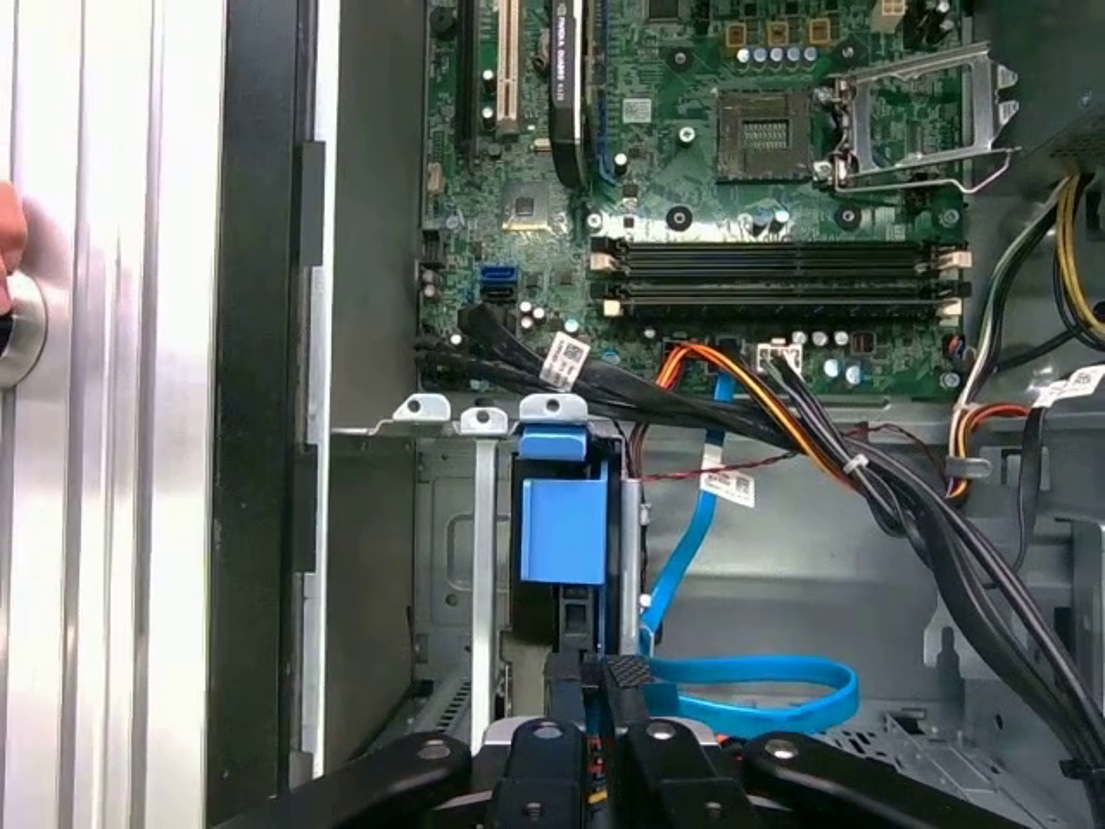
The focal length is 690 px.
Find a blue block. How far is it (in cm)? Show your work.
Location: (561, 510)
Opposite edges: (563, 480), (563, 582)
Size in the image = 582 - 480 = 102 px
Actual size ~ 2.6 cm
Depth = focal length * actual size / size in the image = 690 * 2.6 / 102 = 17.6 cm
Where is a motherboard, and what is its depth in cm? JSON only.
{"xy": [634, 156], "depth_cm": 31.5}
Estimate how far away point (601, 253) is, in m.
0.297
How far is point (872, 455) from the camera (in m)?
0.254
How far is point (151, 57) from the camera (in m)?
0.362
